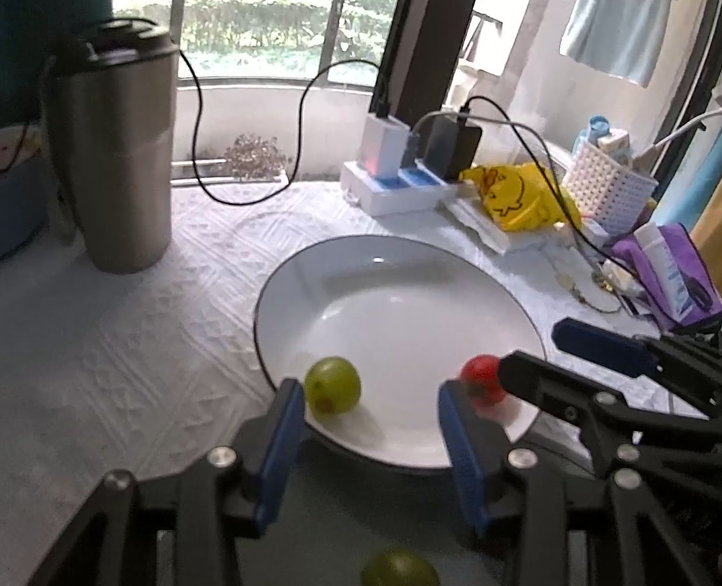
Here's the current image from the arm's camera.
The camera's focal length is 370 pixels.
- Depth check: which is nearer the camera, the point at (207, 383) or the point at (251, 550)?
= point at (251, 550)
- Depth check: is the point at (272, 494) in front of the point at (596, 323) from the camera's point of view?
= Yes.
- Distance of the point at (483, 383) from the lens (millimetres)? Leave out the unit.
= 181
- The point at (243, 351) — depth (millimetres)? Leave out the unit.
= 205
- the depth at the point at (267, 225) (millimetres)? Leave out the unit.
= 298
